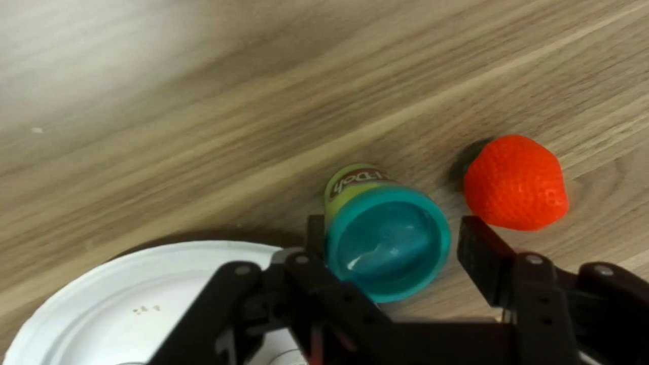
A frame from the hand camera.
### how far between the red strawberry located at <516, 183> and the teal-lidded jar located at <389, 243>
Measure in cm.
6.3 cm

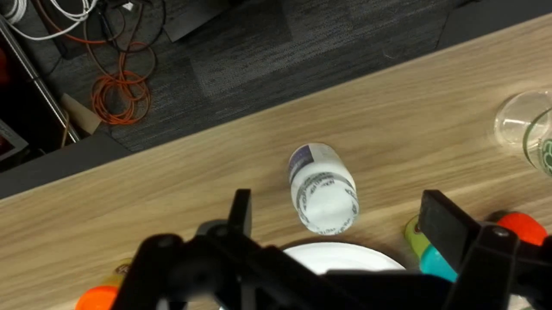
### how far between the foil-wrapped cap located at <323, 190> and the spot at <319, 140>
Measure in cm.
8.6 cm

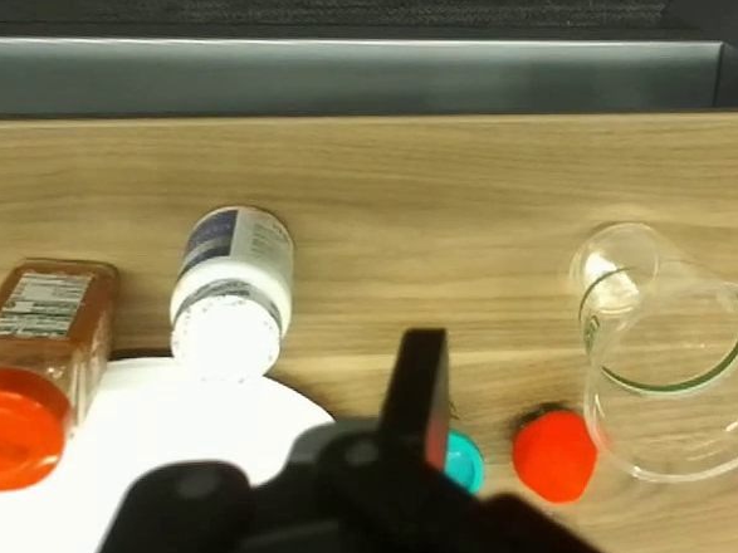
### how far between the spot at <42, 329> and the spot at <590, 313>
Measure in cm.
24.6 cm

